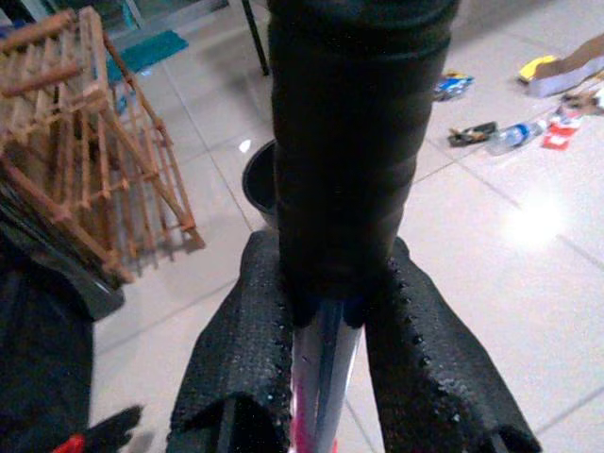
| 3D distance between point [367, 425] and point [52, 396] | 57.8 cm. |
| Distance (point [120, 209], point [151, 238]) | 17.9 cm. |
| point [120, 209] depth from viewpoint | 112.6 cm. |
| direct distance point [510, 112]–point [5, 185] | 117.5 cm. |
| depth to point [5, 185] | 68.6 cm. |
